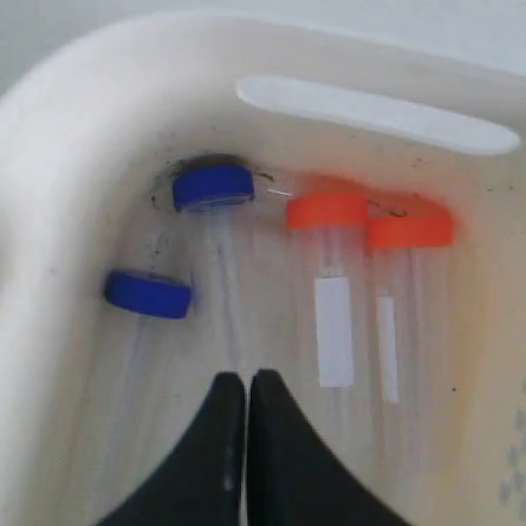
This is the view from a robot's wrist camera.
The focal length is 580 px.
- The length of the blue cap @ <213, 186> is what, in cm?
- Roughly 3.2 cm
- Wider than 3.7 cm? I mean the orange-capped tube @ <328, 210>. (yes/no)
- No
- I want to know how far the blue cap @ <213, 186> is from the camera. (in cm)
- Roughly 23.0 cm
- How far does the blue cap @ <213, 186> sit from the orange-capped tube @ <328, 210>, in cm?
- Roughly 4.9 cm
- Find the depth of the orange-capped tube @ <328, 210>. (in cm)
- Roughly 24.0 cm
